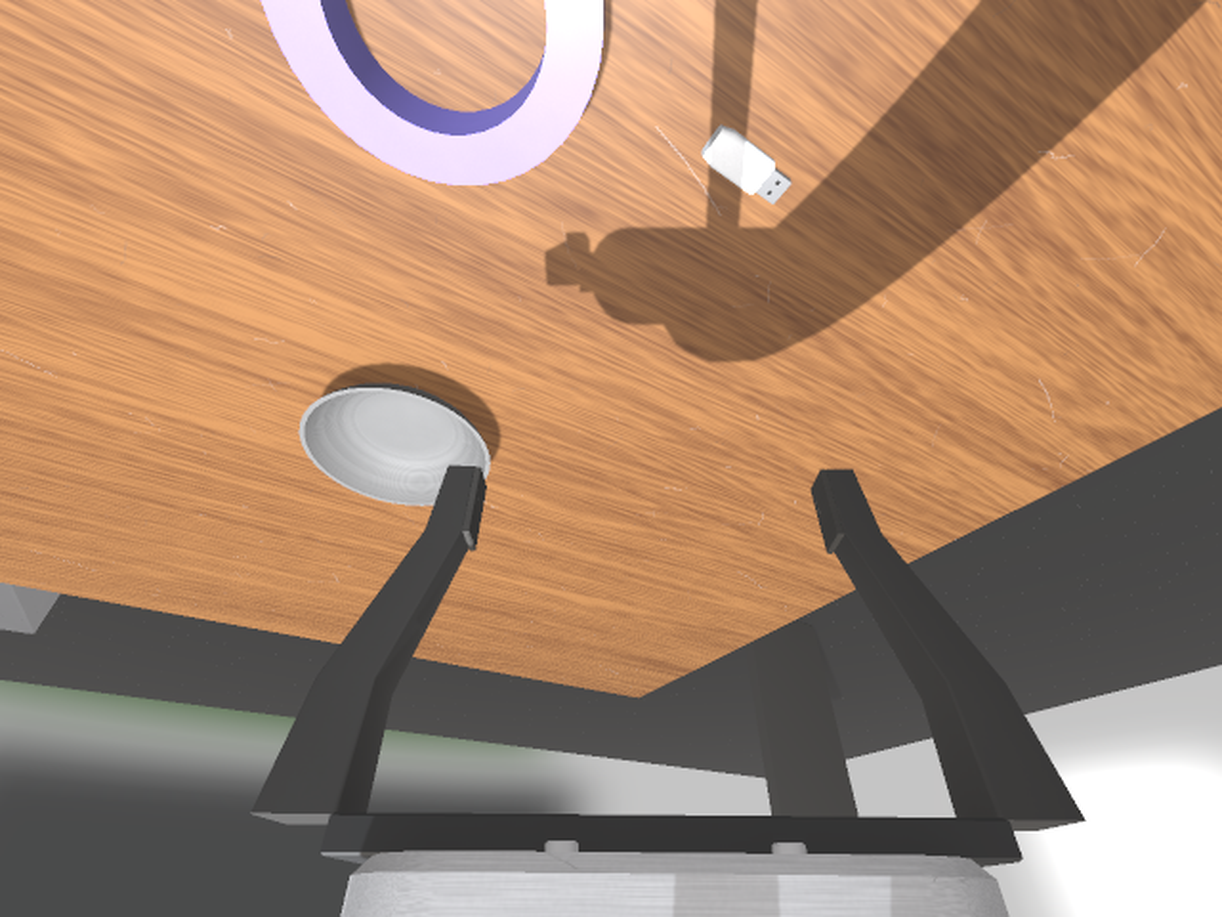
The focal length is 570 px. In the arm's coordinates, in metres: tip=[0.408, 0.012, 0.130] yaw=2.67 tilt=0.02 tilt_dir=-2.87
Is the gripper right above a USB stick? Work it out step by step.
USB stick: at (745, 165)
Going straight down, the gripper lands at: (631, 175)
Error right in the image: about 0.050 m
Error up in the image: about 0.008 m
Image right, in the arm's axes = (cos(yaw), sin(yaw)) = (cos(2.67), sin(2.67)) = (-0.891, 0.454)
Image up, in the arm's axes = (-sin(yaw), cos(yaw)) = (-0.454, -0.891)
Move = error right * image right + error up * image up = 0.050 * (-0.891, 0.454) + 0.008 * (-0.454, -0.891) = (-0.048, 0.016) m
Goal = tip + move = (0.408, 0.012) + (-0.048, 0.016) = (0.360, 0.028) m
Distance to move = sqrt((-0.048)^2 + 0.016^2) = 0.051 m
Lined up (within 0.02 m)? 0.051 >= 0.02, so no
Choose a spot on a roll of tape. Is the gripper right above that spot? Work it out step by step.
Roll of tape: at (428, 127)
Going straight down, the gripper lands at: (631, 175)
Error right in the image: about -0.082 m
Error up in the image: about 0.028 m
Image right, in the arm's axes = (cos(yaw), sin(yaw)) = (cos(2.67), sin(2.67)) = (-0.891, 0.454)
Image up, in the arm's axes = (-sin(yaw), cos(yaw)) = (-0.454, -0.891)
Move = error right * image right + error up * image up = -0.082 * (-0.891, 0.454) + 0.028 * (-0.454, -0.891) = (0.060, -0.062) m
Goal = tip + move = (0.408, 0.012) + (0.060, -0.062) = (0.468, -0.050) m
Distance to move = sqrt(0.060^2 + (-0.062)^2) = 0.086 m
Lined up (within 0.02 m)? 0.086 >= 0.02, so no
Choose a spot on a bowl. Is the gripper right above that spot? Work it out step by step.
Bowl: at (390, 442)
Going straight down, the gripper lands at: (631, 175)
Error right in the image: about -0.161 m
Error up in the image: about -0.181 m
Image right, in the arm's axes = (cos(yaw), sin(yaw)) = (cos(2.67), sin(2.67)) = (-0.891, 0.454)
Image up, in the arm's axes = (-sin(yaw), cos(yaw)) = (-0.454, -0.891)
Move = error right * image right + error up * image up = -0.161 * (-0.891, 0.454) + (-0.181) * (-0.454, -0.891) = (0.226, 0.088) m
Goal = tip + move = (0.408, 0.012) + (0.226, 0.088) = (0.634, 0.100) m
Distance to move = sqrt(0.226^2 + 0.088^2) = 0.243 m
Lined up (within 0.02 m)? 0.243 >= 0.02, so no
